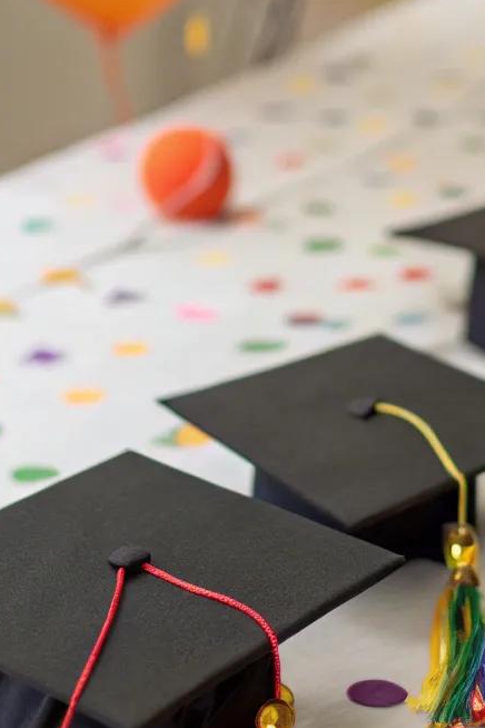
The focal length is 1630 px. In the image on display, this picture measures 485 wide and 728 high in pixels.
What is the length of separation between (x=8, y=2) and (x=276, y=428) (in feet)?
6.09

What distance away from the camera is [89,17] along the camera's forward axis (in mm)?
1882

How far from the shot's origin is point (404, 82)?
2105 mm

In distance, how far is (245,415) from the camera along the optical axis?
3.44 feet

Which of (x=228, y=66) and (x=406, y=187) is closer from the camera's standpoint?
(x=406, y=187)

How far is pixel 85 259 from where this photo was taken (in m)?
1.50

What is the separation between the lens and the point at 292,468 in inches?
38.6

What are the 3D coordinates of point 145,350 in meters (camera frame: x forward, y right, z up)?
(1.30, -0.08, 0.01)

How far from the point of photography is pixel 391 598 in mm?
962

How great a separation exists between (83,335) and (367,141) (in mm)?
644

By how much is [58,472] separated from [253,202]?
62cm

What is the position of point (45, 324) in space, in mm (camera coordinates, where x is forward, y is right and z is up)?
(1359, -162, 33)

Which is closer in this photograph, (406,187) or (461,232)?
(461,232)

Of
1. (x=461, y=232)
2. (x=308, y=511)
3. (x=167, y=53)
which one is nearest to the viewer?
(x=308, y=511)

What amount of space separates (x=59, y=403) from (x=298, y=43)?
3842 millimetres

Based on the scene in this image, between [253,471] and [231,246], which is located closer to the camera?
[253,471]

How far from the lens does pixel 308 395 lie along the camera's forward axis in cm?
107

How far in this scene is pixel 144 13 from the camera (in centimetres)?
188

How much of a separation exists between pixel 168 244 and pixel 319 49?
812 mm

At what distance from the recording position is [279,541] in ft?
2.84

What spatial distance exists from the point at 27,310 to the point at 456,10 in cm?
129

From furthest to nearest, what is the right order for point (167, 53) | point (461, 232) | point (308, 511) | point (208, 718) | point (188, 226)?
point (167, 53), point (188, 226), point (461, 232), point (308, 511), point (208, 718)

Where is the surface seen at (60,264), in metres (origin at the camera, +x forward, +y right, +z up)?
(1.49, -0.17, 0.09)
